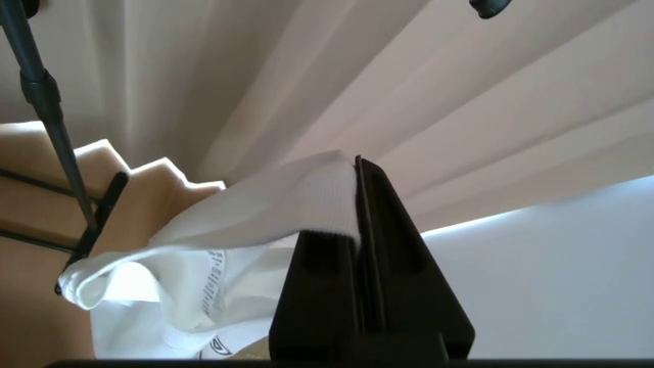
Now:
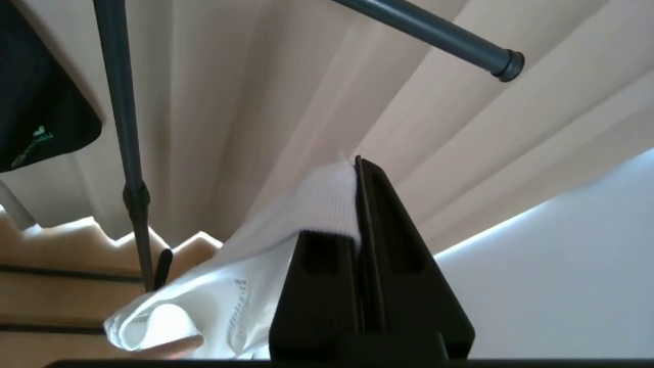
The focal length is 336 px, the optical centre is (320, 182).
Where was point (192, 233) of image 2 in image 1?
[155, 157]
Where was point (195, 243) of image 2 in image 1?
[157, 169]
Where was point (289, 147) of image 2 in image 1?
[262, 83]
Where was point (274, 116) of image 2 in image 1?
[248, 40]
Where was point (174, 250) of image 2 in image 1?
[131, 172]
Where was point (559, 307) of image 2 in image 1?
[504, 313]
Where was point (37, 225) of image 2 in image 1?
out of view
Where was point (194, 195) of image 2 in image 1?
[156, 115]
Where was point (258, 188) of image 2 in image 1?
[225, 123]
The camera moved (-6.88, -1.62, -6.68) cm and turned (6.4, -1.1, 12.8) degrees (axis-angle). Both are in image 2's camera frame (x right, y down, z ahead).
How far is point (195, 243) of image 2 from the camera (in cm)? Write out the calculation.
In image 1: (157, 169)
Lens distortion: small
With the camera's turn undone = (157, 169) rotated by (-6.4, 1.1, -12.8) degrees = (169, 242)
Shift in x = 169 - 195 = -26 px
Pixels from centre = 169 - 320 = -151 px
Depth = (focal length · move right - pixels from centre · move ahead) / shift = (336 · (-6.88) - (-151) · (-6.68)) / (-26) = (-2311.68 - 1008.68) / (-26) = -3320.36 / (-26) = 127.7 cm
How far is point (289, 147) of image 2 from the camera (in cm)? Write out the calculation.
In image 1: (262, 83)
Lens distortion: small
With the camera's turn undone = (262, 83) rotated by (-6.4, 1.1, -12.8) degrees = (254, 137)
Shift in x = 254 - 289 = -35 px
Pixels from centre = 254 - 320 = -66 px
Depth = (focal length · move right - pixels from centre · move ahead) / shift = (336 · (-6.88) - (-66) · (-6.68)) / (-35) = (-2311.68 - 440.88) / (-35) = -2752.56 / (-35) = 78.6 cm
